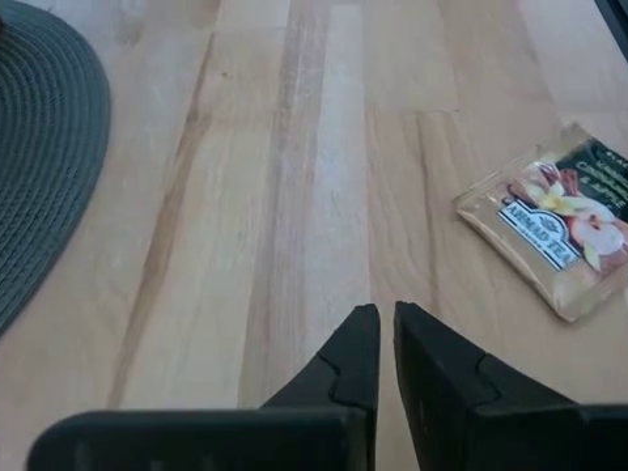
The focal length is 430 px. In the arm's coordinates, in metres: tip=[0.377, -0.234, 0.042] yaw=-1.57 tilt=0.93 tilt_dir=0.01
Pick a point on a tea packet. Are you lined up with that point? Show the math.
Tea packet: pixel (576, 215)
Where the gripper would land if it went straight down: (373, 364)
Offset right in the picture ≈ 0.081 m
Offset up in the picture ≈ 0.054 m
Picture right, in the arm's axes = (cos(yaw), sin(yaw)) = (cos(-1.57), sin(-1.57)) = (0.001, -1.000)
Picture up, in the arm's axes = (-sin(yaw), cos(yaw)) = (1.000, 0.001)
Move = offset right × picture right + offset up × picture up = 0.081 × (0.001, -1.000) + 0.054 × (1.000, 0.001) = (0.054, -0.081) m
Target = tip + move = (0.377, -0.234) + (0.054, -0.081) = (0.431, -0.315) m
Length of the move = √(0.054² + (-0.081)²) = 0.097 m
Lined up (within 0.02 m)? 0.097 ≥ 0.02, so no
